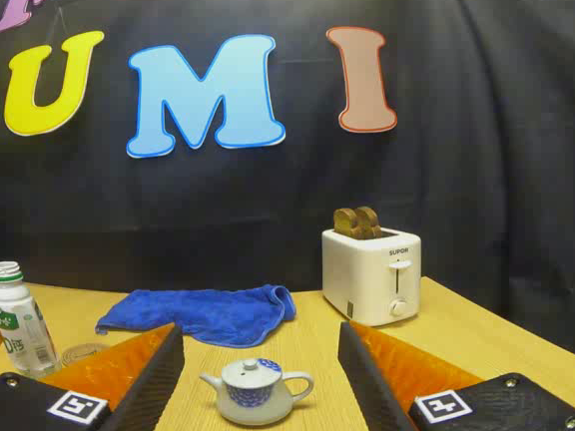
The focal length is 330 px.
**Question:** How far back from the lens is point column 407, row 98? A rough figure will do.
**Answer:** 73cm.

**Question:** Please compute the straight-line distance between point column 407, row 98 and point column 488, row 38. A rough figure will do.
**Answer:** roughly 31cm

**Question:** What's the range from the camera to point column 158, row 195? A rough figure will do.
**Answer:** It's about 63cm away.

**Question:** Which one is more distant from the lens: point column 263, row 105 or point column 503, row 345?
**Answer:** My answer is point column 263, row 105.

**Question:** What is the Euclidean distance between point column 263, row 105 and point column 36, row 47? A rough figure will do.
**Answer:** It's about 67cm.

